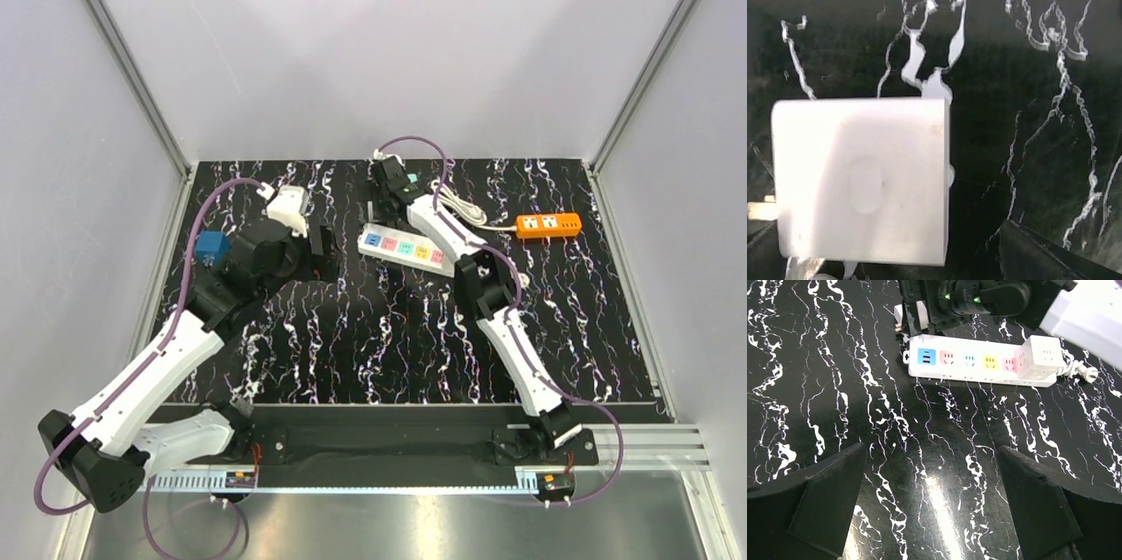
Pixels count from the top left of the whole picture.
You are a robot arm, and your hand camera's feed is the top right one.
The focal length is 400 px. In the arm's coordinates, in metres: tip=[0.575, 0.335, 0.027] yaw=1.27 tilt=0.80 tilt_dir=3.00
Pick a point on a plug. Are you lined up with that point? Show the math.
Plug: pixel (863, 183)
Where the gripper would land, going straight down: (893, 230)
Gap right in the image: about -0.005 m
Gap up in the image: about 0.020 m
Image right, in the arm's axes = (cos(yaw), sin(yaw)) = (cos(1.27), sin(1.27)) = (0.296, 0.955)
Image up, in the arm's axes = (-sin(yaw), cos(yaw)) = (-0.955, 0.296)
Move = gap right * image right + gap up * image up = -0.005 * (0.296, 0.955) + 0.020 * (-0.955, 0.296) = (-0.021, 0.001) m
Goal = tip + move = (0.575, 0.335) + (-0.021, 0.001) = (0.554, 0.336) m
Distance to move = sqrt((-0.021)^2 + 0.001^2) = 0.021 m
Lined up (within 0.02 m)? 0.021 >= 0.02, so no
